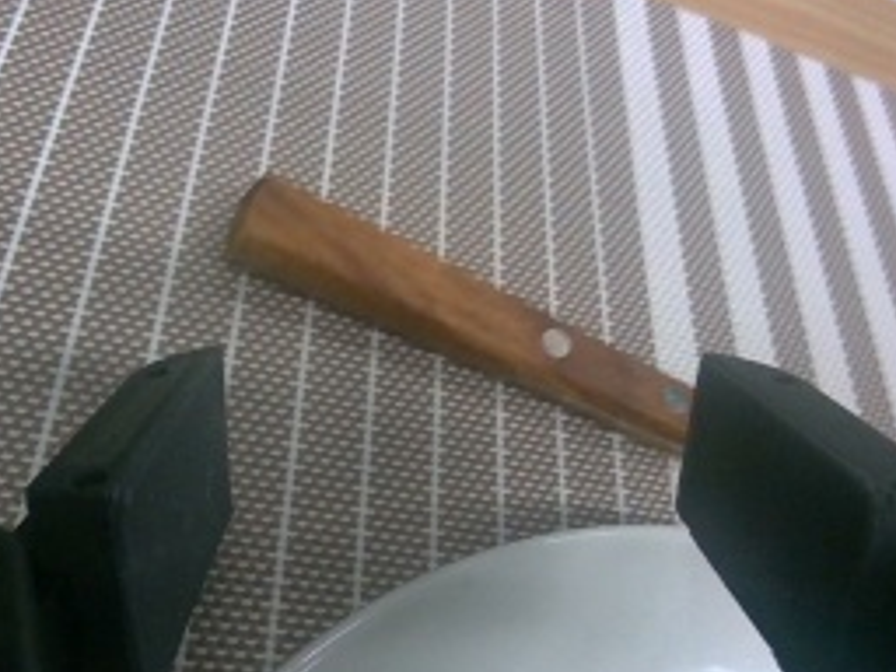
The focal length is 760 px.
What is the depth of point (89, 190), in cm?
13.7
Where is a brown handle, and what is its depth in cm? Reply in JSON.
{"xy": [302, 243], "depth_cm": 13.4}
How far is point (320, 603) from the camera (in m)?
0.119
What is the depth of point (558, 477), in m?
0.143
